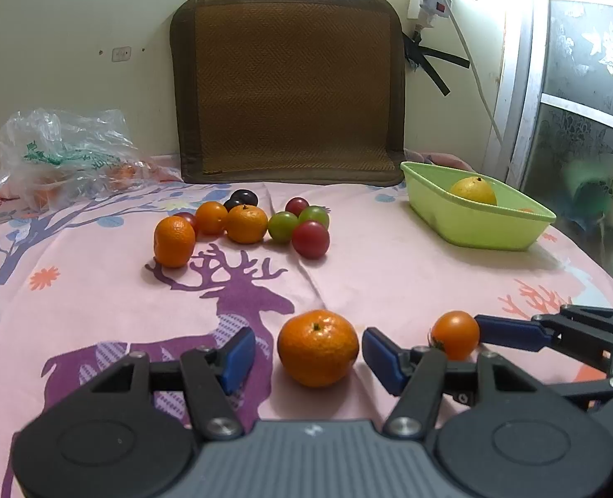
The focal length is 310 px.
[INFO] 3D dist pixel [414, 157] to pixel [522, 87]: 34.5 centimetres
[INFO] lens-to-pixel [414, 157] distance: 54.7 centimetres
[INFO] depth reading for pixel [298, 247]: 24.5 centimetres
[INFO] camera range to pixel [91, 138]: 34.6 centimetres
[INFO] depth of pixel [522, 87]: 50.1 centimetres
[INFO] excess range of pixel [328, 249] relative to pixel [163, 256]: 4.3 centimetres
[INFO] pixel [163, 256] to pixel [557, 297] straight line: 35.6 centimetres
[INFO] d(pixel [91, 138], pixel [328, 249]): 37.8 centimetres
